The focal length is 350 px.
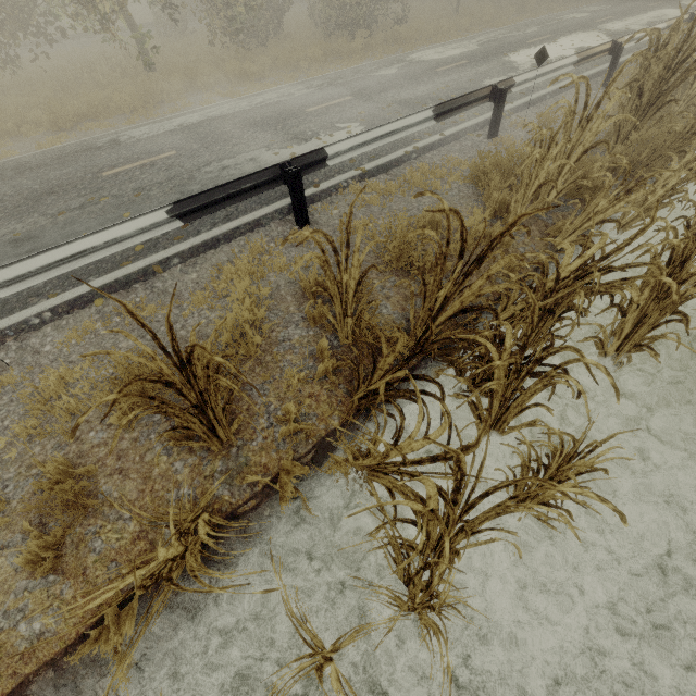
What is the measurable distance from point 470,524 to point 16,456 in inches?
156

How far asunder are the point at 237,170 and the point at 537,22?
738 inches

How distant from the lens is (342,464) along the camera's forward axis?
3.08 metres

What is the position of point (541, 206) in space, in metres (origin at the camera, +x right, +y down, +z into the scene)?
(3.01, -2.21, 5.43)

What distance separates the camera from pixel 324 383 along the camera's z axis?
358cm

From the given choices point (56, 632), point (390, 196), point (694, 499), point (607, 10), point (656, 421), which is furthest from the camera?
point (607, 10)

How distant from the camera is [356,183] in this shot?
642 centimetres

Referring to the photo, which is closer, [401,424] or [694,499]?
[401,424]

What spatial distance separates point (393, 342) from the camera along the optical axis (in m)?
3.74

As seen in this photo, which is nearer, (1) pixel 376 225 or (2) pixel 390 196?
(1) pixel 376 225

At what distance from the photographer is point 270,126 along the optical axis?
8336 mm

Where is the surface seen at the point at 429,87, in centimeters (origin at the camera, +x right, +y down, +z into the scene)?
(226, -728, 973)

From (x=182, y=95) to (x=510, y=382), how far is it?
1546cm

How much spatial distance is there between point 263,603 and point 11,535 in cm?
206

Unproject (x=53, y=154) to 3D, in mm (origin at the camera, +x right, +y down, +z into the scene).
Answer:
(-7013, -4602, 8297)

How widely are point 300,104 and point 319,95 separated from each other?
3.30ft

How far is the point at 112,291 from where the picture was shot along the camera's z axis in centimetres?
469

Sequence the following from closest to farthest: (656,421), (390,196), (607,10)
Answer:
1. (656,421)
2. (390,196)
3. (607,10)

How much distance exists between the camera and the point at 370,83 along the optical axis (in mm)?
10516

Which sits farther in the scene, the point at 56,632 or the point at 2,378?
the point at 2,378

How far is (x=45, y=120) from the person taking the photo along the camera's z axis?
10281 millimetres

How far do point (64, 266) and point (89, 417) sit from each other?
1.90m

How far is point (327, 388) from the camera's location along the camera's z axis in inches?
140
